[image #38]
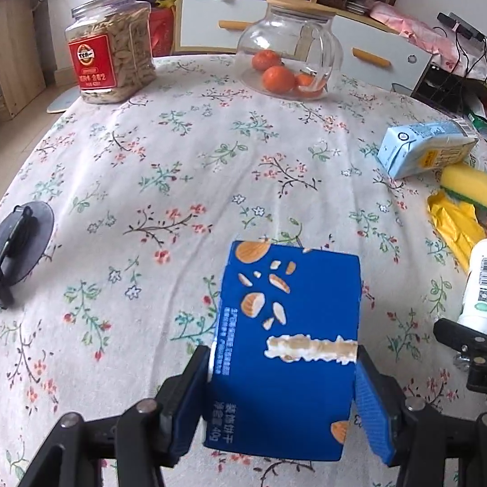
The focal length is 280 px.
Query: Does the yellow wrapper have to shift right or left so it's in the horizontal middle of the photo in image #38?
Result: left
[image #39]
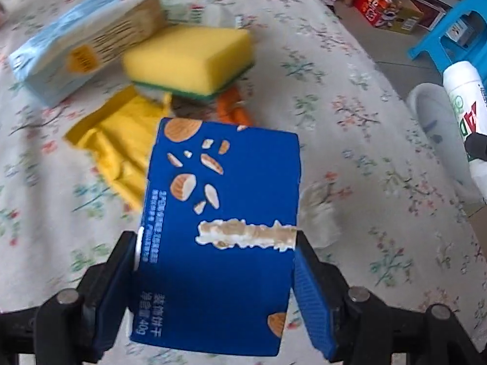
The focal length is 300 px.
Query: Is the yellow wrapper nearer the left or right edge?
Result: left
